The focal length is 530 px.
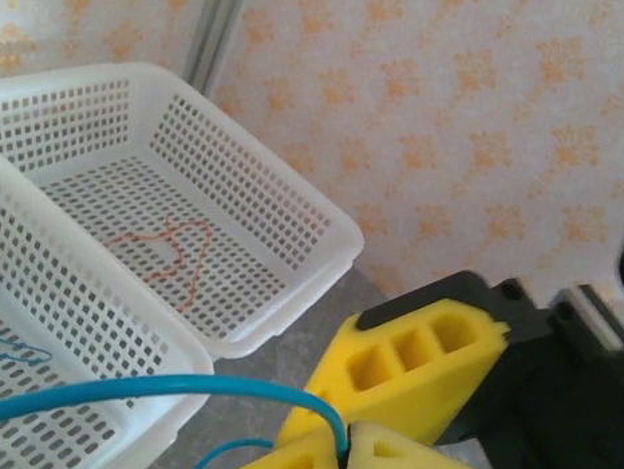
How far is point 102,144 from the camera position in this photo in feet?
2.089

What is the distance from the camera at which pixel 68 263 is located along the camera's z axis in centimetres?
42.0

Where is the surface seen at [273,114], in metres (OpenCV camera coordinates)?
(-0.055, -0.174, 0.782)

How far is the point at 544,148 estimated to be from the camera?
59.3 centimetres

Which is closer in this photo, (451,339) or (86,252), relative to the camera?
(451,339)

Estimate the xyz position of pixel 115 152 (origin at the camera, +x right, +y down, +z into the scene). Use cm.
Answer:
(-23.6, -9.9, 65.5)

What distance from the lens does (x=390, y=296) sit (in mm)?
782

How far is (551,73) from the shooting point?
1.850 ft

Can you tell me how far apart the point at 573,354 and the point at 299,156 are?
66.9 cm

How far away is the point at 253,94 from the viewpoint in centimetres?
78.7

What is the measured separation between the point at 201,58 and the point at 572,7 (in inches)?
19.49

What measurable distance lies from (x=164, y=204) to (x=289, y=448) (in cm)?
58.4

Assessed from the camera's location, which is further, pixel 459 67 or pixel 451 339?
pixel 459 67

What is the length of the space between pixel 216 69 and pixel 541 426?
29.28 inches

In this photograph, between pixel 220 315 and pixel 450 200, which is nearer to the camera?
pixel 220 315

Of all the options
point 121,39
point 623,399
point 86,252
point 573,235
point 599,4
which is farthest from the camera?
point 121,39

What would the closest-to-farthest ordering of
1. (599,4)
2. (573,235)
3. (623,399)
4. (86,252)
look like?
(623,399), (86,252), (599,4), (573,235)

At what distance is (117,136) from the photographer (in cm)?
65.2

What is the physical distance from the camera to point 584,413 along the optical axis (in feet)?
0.429

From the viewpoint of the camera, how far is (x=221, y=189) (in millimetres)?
653

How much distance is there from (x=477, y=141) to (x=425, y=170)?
0.079 m

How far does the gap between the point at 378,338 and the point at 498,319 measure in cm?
3.2

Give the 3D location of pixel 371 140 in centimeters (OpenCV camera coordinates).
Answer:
(8.1, -12.6, 70.9)
